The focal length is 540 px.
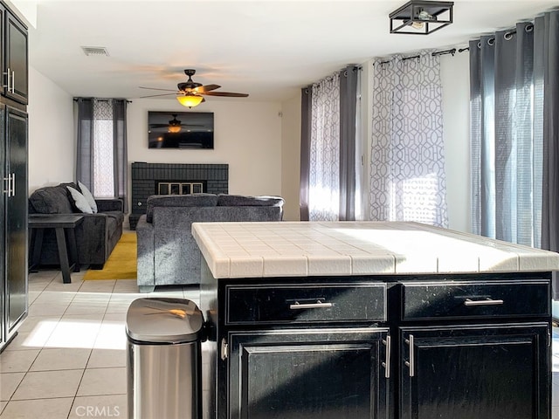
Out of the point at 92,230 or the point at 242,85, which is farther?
the point at 242,85

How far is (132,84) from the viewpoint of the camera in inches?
308

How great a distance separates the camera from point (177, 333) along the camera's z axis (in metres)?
1.59

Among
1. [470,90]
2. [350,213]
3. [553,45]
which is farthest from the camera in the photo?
[350,213]

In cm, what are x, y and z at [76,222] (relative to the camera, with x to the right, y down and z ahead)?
(-194, 12, 517)

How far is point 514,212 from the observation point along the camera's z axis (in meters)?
4.43

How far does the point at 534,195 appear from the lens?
4.17 meters

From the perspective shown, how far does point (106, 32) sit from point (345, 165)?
3088 millimetres

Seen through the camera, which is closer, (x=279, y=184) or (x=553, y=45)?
(x=553, y=45)

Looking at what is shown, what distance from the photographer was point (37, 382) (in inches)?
107

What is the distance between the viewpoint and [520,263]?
60.0 inches

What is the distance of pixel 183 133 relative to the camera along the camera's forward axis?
381 inches

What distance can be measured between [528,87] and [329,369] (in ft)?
11.8

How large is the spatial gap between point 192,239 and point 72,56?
2781 millimetres

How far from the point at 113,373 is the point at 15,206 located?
123 cm

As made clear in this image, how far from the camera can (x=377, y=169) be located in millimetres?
5949

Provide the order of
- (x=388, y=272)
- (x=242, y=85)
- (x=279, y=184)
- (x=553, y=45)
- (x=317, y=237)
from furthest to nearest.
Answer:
(x=279, y=184) → (x=242, y=85) → (x=553, y=45) → (x=317, y=237) → (x=388, y=272)

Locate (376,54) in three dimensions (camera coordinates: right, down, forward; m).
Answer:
(1.05, -1.67, 5.84)

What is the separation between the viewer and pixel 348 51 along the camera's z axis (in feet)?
18.6

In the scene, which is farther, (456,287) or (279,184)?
(279,184)

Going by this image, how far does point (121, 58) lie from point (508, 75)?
3982 millimetres

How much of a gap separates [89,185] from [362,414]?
8.47 metres

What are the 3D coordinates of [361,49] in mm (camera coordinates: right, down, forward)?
(844, -1656, 5594)
